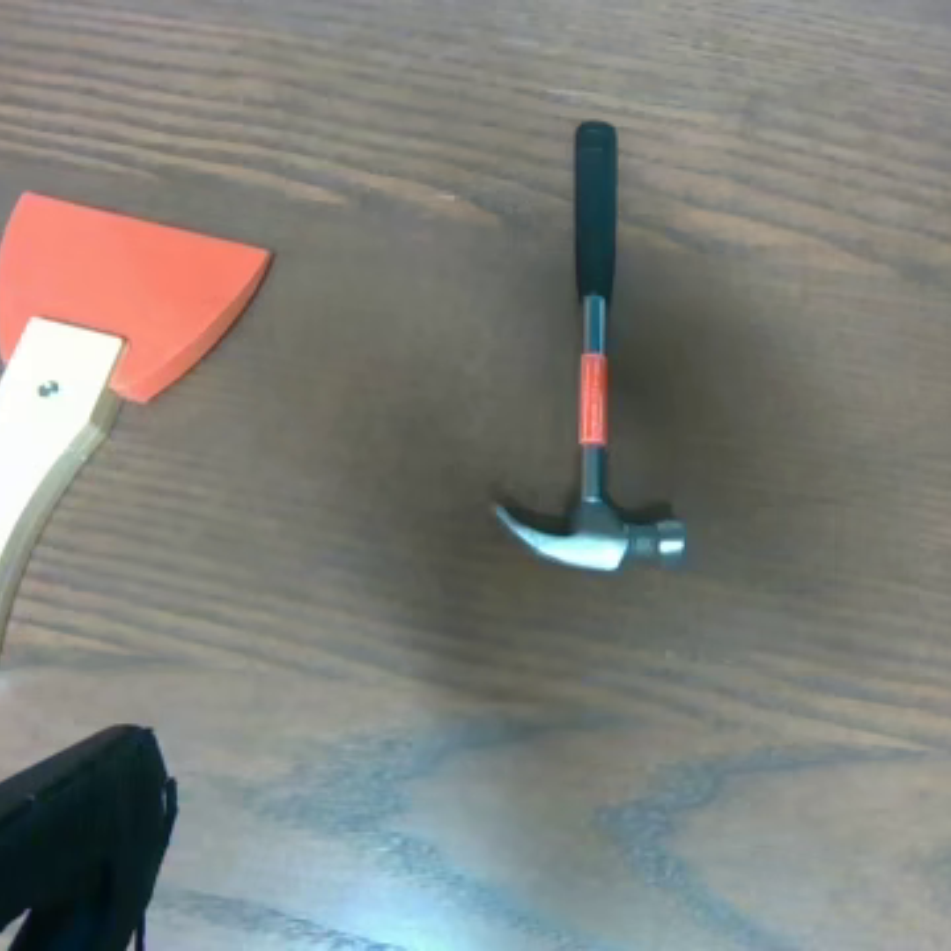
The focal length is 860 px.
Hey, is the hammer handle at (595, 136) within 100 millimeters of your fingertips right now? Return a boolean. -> false
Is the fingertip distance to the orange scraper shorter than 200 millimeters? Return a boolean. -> false
